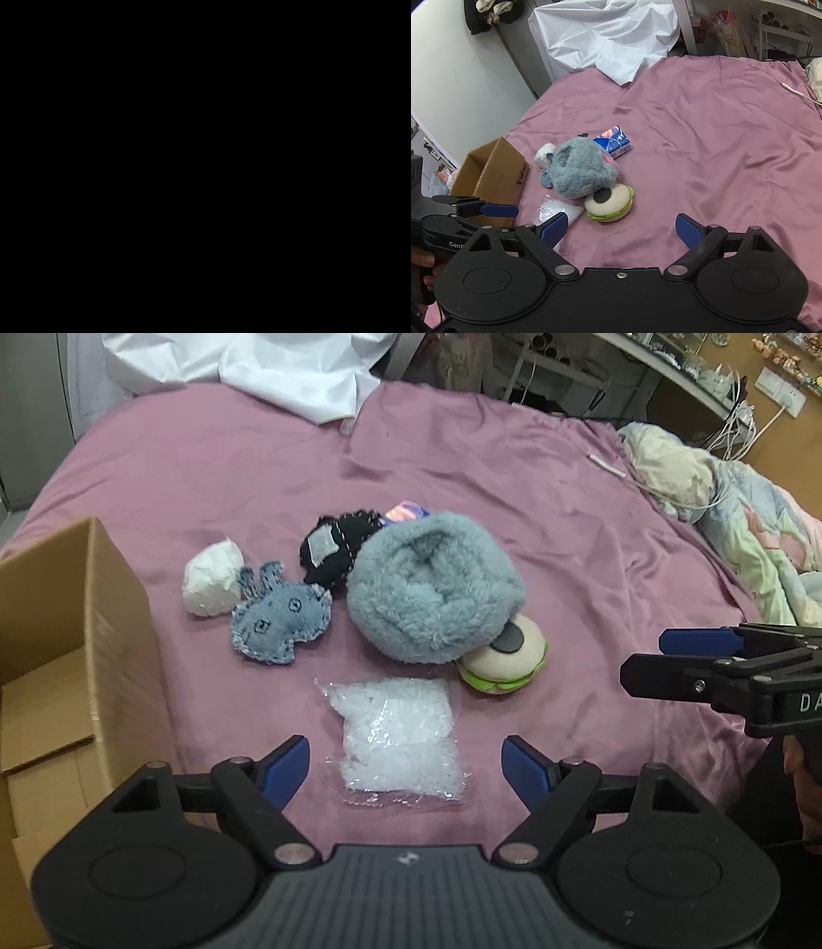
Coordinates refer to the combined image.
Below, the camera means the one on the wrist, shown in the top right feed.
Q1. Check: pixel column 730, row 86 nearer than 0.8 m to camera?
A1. yep

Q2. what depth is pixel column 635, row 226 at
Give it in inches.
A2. 8.6 in

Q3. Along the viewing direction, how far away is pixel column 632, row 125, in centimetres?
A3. 34.4 cm

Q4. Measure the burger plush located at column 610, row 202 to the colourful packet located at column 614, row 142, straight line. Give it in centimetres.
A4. 10.8 cm

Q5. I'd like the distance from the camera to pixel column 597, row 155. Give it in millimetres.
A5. 229 mm

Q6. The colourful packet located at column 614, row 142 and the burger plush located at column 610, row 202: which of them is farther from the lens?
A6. the colourful packet

